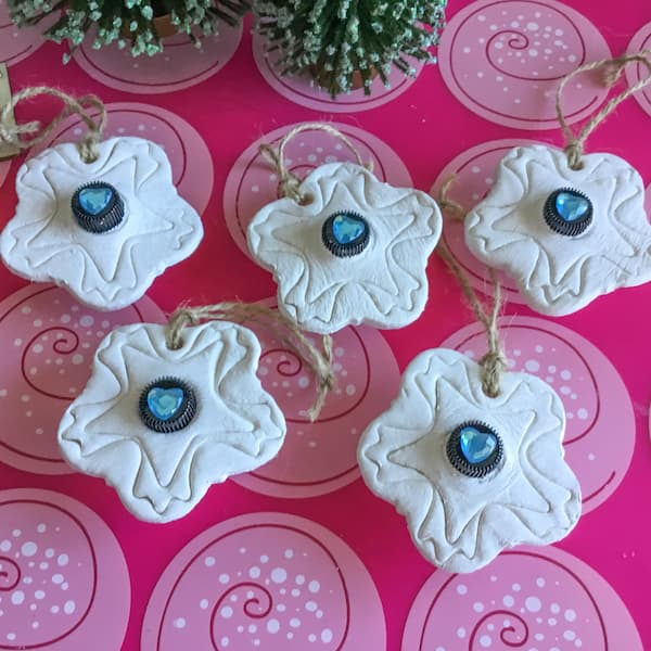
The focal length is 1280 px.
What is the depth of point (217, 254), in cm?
44.4
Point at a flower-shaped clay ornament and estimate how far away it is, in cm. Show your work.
Pixel: (171, 416)
Edges: (63, 455), (258, 383)
Size in pixels = √((258 - 63)² + (455 - 383)²) = 208 px
Actual size ≈ 6.4 cm
Distance = focal length × actual size / size in pixels = 1280 × 6.4 / 208 = 39.4 cm
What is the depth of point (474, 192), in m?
0.454
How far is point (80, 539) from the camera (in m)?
0.398
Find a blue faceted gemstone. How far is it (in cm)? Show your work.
Pixel: (476, 444)
Edges: (460, 435), (492, 452)
Size in pixels = √((492 - 460)² + (452 - 435)²) = 36 px
Actual size ≈ 1.1 cm
Distance = focal length × actual size / size in pixels = 1280 × 1.1 / 36 = 39.1 cm
